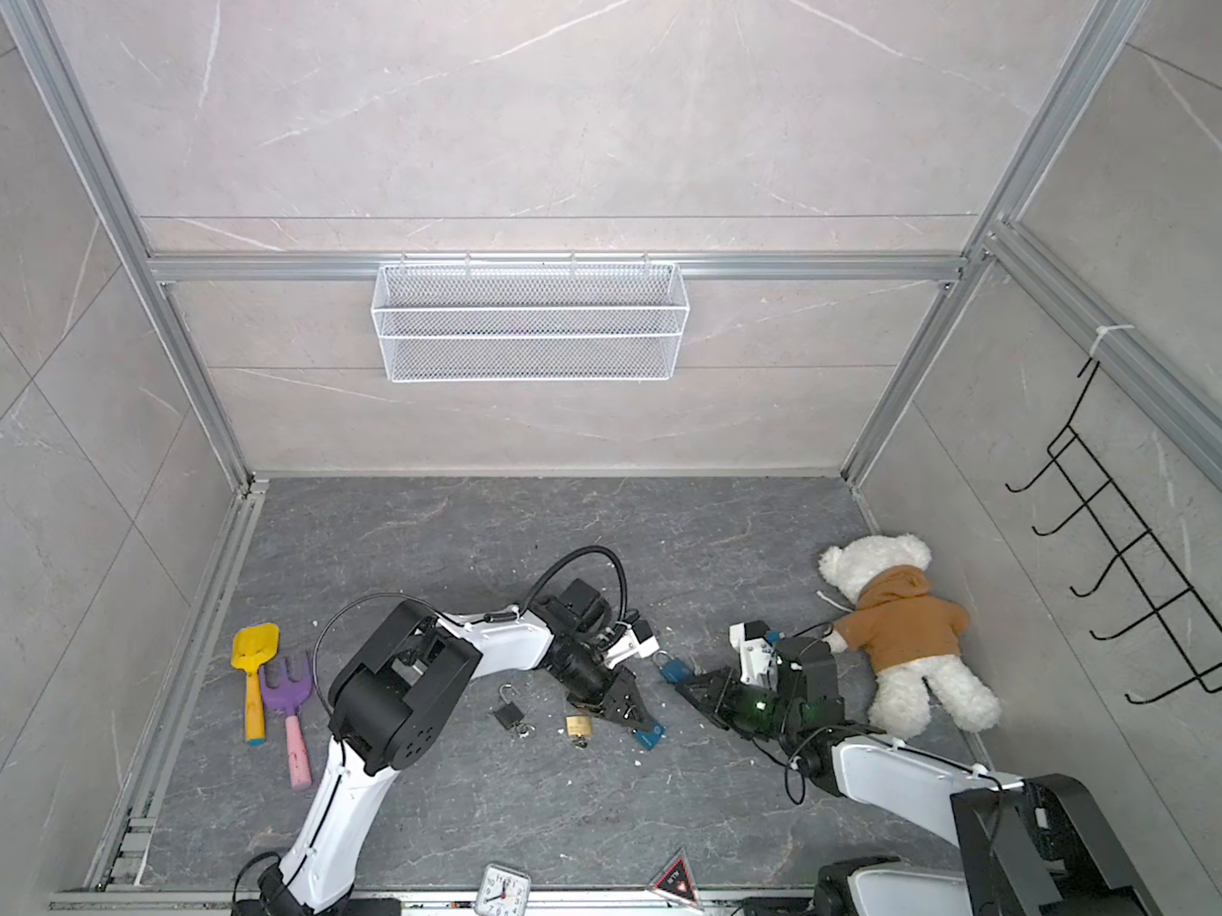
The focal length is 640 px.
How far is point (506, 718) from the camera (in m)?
0.916
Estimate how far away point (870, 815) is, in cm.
84.0
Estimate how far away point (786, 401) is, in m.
1.153
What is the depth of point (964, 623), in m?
0.974
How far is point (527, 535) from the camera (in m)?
1.145
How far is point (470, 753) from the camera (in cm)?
89.2
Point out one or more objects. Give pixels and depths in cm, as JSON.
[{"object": "black padlock with key", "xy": [510, 717], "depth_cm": 91.7}, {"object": "black wire hook rack", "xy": [1077, 515], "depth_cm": 76.1}, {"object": "white teddy bear brown hoodie", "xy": [908, 635], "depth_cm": 94.7}]
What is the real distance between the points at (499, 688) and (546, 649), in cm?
23.2
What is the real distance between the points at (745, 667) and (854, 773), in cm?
21.5
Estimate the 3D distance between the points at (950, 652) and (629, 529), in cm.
51.3
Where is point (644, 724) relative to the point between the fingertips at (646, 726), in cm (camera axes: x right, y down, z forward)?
-0.5, -0.6, -1.1
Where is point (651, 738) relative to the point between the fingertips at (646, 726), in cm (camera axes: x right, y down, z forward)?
0.6, 1.5, -0.7
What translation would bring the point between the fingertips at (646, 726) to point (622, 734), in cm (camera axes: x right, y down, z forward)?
-2.9, 1.9, 2.2
